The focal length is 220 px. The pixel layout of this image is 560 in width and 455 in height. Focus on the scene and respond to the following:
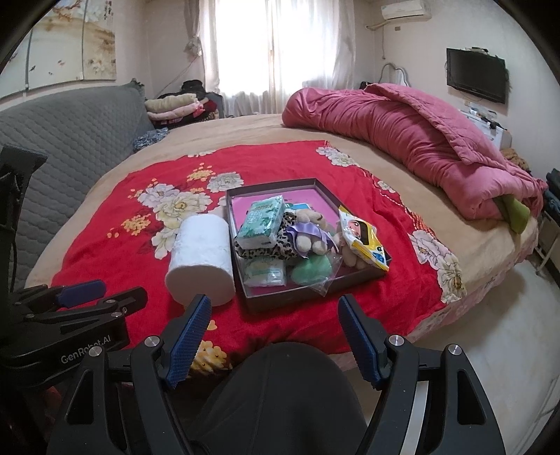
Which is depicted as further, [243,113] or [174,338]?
[243,113]

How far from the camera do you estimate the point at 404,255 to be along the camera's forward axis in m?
0.341

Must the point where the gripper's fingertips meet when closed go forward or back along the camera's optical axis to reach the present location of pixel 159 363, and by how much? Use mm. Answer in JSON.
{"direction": "back", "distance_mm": 63}

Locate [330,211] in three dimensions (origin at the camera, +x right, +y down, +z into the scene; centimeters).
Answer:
(11.7, -6.1, 45.4)

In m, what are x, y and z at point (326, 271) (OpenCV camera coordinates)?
(0.064, 0.042, 0.272)

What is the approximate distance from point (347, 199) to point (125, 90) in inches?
74.25

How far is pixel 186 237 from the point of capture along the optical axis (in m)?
0.287

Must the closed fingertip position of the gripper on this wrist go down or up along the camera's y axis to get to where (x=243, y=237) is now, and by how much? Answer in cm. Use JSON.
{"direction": "up", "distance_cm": 3.9}

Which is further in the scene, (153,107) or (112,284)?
(153,107)

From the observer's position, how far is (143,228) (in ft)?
1.419

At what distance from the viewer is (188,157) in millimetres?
785

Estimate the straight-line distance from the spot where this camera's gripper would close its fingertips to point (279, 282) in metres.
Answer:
0.152

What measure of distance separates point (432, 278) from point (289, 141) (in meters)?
0.831

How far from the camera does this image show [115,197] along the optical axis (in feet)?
1.901

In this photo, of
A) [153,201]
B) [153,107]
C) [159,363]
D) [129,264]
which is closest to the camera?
[159,363]

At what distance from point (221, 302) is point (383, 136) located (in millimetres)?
874

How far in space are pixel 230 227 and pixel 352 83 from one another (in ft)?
11.418

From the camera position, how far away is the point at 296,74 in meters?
2.340

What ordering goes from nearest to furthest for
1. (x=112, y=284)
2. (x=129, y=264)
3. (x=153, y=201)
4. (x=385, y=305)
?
(x=385, y=305), (x=112, y=284), (x=129, y=264), (x=153, y=201)

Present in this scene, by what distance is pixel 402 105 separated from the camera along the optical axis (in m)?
0.653

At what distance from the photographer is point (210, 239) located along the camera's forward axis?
0.288m

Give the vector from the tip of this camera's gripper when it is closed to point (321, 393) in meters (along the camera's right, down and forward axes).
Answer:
(0.043, 0.114, 0.039)

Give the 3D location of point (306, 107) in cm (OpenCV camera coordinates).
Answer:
(17.3, -74.7, 105.8)

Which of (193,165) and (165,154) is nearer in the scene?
(193,165)

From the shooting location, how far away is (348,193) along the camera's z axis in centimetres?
50.1

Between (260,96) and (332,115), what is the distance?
2004 millimetres

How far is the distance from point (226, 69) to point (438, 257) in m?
2.977
